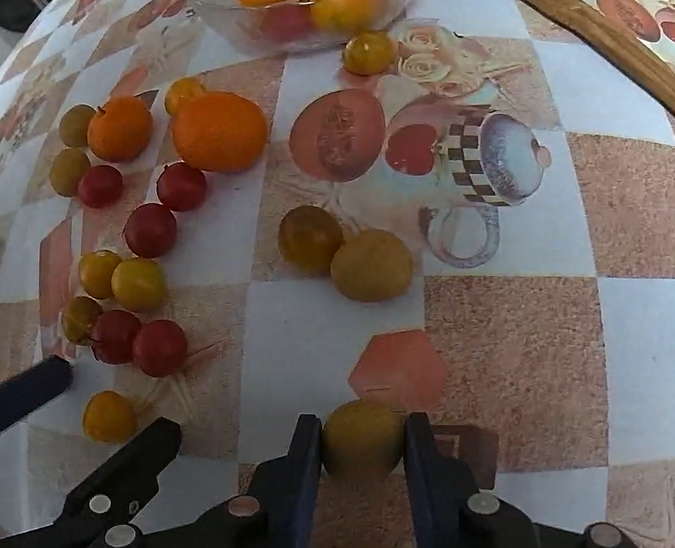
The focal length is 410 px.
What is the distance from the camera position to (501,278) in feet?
0.43

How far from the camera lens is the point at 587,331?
0.393 ft

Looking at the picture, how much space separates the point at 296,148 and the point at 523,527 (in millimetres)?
158

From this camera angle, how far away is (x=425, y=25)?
0.19m

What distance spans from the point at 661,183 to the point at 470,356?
115mm

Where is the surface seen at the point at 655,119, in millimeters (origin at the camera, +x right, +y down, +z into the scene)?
(146, -79, 141)

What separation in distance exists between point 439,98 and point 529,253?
80mm

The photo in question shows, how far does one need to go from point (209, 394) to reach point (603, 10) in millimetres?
294

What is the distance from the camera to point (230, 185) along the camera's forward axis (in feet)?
0.56

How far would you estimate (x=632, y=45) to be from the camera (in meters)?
0.14

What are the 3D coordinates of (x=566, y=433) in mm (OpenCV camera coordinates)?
(74, 49, 110)

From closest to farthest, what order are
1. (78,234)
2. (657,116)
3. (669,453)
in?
(669,453)
(657,116)
(78,234)

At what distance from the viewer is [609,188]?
13.5cm

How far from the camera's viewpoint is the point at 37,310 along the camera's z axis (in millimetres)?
178

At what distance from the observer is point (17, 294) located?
7.39 inches

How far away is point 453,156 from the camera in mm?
153

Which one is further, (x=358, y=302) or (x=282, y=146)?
(x=282, y=146)

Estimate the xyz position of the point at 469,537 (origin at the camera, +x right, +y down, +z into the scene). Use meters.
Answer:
(0.025, 0.051, 0.065)

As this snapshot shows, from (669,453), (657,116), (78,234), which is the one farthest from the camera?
(78,234)

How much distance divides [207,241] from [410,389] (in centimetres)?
9.9

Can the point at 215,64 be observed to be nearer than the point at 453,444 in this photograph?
No

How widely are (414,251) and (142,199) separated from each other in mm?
131

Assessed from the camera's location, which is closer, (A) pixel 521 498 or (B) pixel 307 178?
(A) pixel 521 498
